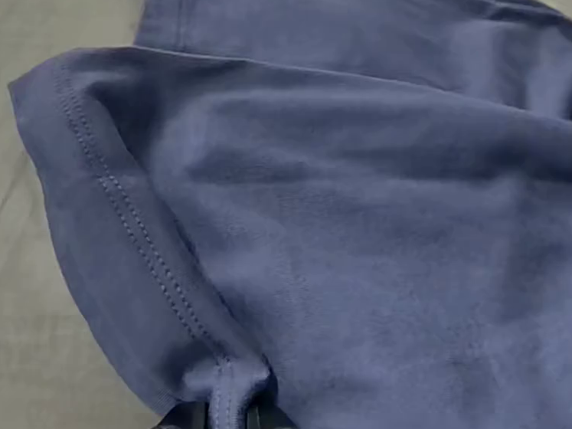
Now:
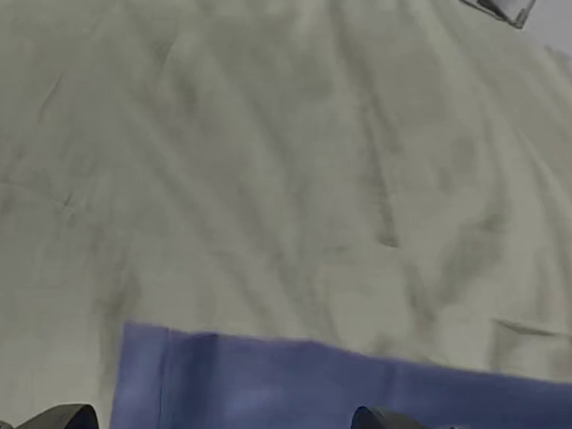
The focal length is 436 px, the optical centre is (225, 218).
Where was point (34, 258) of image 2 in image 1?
out of view
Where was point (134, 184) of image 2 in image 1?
out of view
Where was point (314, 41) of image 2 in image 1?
out of view
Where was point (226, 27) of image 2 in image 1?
out of view
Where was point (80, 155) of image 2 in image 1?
out of view
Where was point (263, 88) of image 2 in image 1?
out of view
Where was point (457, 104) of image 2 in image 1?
out of view
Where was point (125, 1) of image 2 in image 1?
out of view
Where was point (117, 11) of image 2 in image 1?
out of view
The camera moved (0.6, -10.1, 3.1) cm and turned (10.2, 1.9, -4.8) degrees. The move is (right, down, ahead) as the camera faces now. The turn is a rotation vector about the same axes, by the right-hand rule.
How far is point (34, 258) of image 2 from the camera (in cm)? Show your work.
Match in image 1: out of view, so can't triangulate
Depth ≈ 16.0 cm
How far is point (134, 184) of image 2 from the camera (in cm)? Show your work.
Match in image 1: out of view, so can't triangulate
Depth ≈ 19.6 cm
